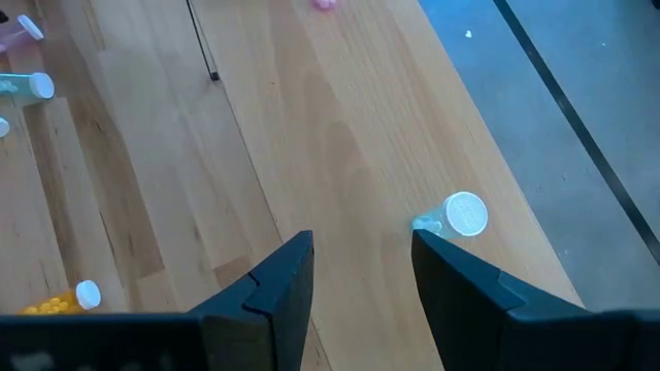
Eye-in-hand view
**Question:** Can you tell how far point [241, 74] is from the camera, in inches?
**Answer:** Approximately 10.3 inches

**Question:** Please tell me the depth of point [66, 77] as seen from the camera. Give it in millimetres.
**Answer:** Approximately 384 millimetres

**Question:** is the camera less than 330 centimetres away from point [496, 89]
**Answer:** Yes

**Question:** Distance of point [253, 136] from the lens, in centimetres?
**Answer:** Approximately 25.0 centimetres

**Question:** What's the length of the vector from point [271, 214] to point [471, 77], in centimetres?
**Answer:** Approximately 156.3 centimetres

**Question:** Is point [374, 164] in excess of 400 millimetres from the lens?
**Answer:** No

